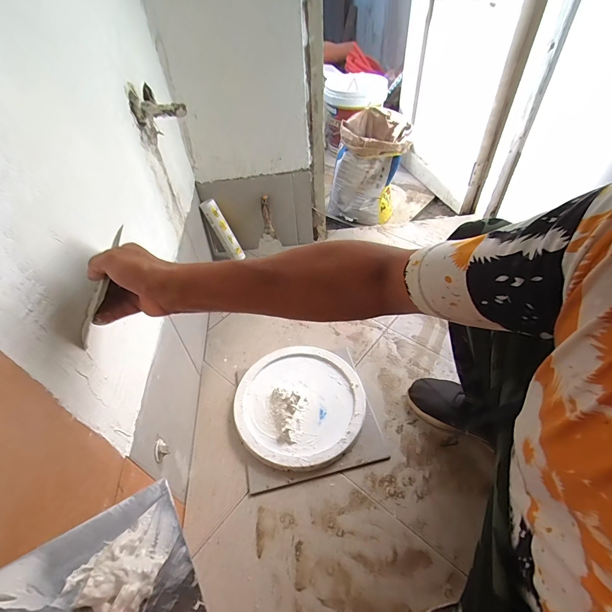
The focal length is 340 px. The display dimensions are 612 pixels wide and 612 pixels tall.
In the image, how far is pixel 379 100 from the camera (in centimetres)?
196.1

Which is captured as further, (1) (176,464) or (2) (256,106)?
(2) (256,106)

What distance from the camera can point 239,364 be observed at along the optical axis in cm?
91.4

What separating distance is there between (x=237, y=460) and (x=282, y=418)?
130 mm

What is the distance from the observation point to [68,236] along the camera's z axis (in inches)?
15.91

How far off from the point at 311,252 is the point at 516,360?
290 millimetres

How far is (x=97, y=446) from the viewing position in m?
0.418

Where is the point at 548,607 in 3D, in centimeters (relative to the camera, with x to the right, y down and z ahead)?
(18.4, 22.8, 25.7)

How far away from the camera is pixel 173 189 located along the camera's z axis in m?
0.860

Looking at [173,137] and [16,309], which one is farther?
[173,137]

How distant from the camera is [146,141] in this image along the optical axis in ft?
2.347

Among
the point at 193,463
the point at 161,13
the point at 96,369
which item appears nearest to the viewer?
the point at 96,369

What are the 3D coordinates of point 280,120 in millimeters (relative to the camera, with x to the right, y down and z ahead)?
(-74, -543, 994)

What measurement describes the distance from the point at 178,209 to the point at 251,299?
0.618m

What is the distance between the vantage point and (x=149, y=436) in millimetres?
564

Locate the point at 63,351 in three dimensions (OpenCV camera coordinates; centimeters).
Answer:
(-27.0, 5.1, 37.8)

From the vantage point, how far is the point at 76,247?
418 millimetres

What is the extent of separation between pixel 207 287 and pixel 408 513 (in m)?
0.596

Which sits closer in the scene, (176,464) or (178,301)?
(178,301)

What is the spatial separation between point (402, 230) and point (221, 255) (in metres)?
0.706

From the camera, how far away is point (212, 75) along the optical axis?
3.000 feet

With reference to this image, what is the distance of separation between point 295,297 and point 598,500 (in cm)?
28.6

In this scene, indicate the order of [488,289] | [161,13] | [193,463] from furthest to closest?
[161,13] → [193,463] → [488,289]
